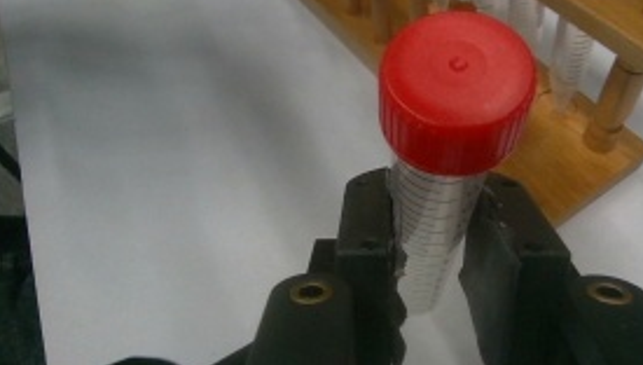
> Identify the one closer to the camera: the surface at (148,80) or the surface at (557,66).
the surface at (557,66)
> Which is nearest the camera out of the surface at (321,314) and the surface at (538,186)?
the surface at (321,314)
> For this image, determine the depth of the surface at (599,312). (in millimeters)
62 millimeters
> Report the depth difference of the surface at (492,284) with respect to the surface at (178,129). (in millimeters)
-198 millimeters
